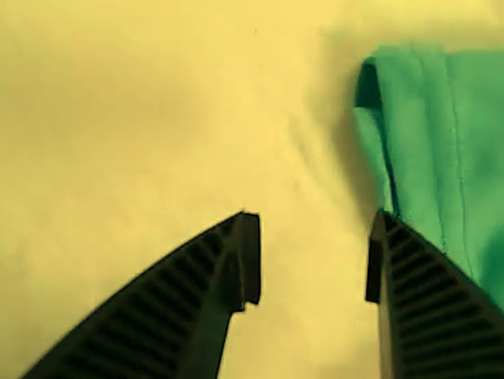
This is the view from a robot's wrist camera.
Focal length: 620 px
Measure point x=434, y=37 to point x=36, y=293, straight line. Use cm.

15.3 centimeters

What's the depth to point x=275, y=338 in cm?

21.3 centimeters

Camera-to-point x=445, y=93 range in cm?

17.5 centimeters

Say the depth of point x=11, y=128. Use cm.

19.6 centimeters

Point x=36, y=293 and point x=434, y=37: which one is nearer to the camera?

point x=434, y=37

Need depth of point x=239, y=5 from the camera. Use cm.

17.5 centimeters

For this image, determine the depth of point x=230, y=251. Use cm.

12.1 centimeters

